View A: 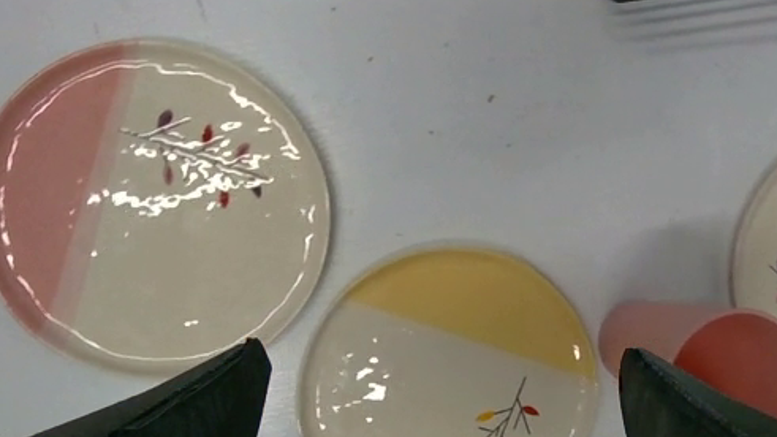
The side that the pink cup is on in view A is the right.
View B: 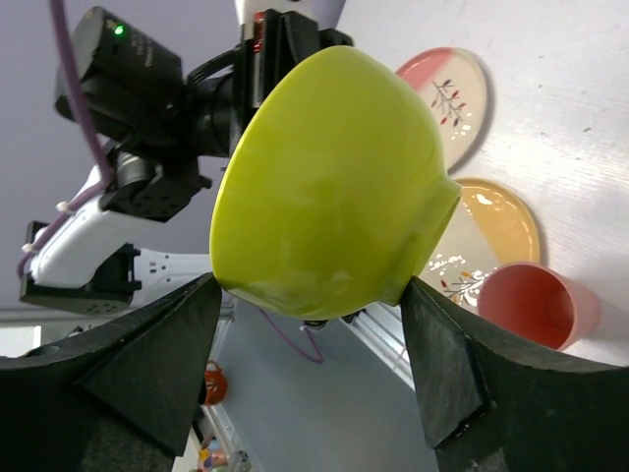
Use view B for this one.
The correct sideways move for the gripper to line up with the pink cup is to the right.
